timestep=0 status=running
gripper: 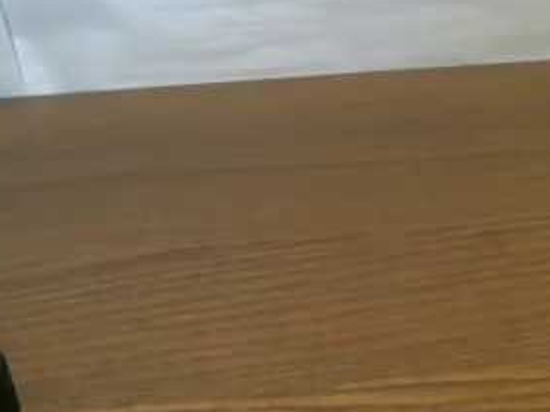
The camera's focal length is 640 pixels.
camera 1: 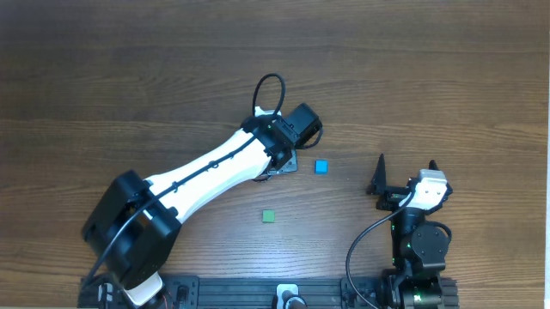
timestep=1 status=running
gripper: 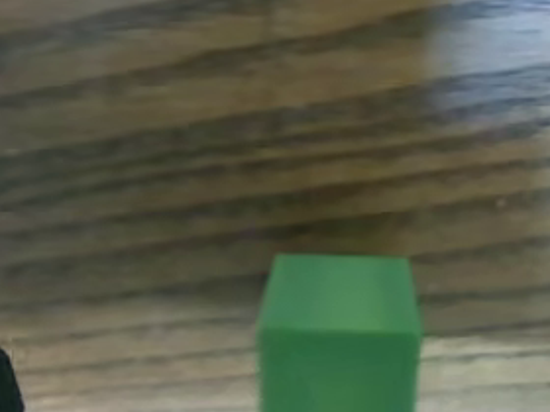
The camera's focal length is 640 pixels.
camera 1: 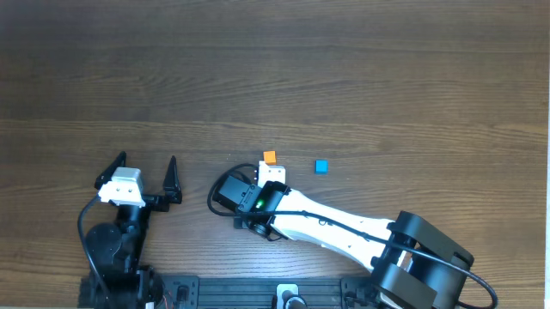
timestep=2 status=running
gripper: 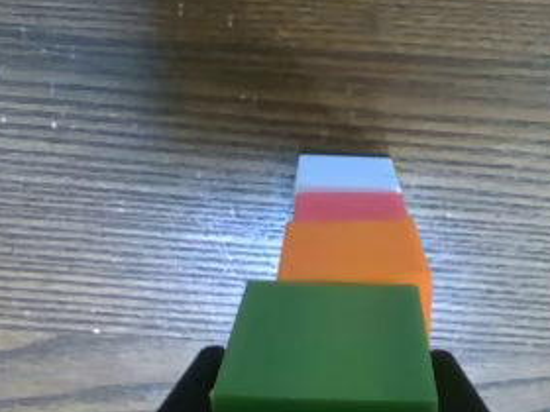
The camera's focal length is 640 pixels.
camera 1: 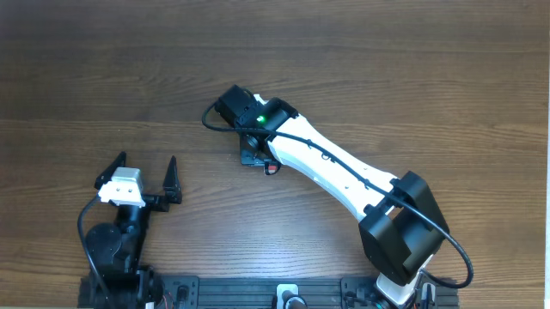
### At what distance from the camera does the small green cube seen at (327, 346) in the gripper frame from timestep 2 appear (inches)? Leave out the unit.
3.5

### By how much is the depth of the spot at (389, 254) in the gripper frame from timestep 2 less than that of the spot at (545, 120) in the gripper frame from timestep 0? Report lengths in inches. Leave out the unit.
15.7

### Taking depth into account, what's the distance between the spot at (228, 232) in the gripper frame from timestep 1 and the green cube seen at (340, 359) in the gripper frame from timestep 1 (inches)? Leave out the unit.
1.4

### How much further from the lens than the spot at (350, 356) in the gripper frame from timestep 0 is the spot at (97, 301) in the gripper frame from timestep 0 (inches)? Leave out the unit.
2.1

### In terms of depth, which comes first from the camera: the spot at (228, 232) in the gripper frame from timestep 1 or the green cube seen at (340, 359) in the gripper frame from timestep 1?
green cube seen at (340, 359) in the gripper frame from timestep 1

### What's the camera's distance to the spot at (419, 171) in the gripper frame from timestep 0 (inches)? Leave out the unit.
18.3

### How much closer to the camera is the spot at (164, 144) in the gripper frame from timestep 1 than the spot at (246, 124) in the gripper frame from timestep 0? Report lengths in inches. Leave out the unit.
16.9

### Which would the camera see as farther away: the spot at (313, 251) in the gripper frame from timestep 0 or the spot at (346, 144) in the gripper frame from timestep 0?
spot at (346, 144) in the gripper frame from timestep 0

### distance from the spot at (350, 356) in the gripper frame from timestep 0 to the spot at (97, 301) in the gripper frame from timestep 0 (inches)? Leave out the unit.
6.0

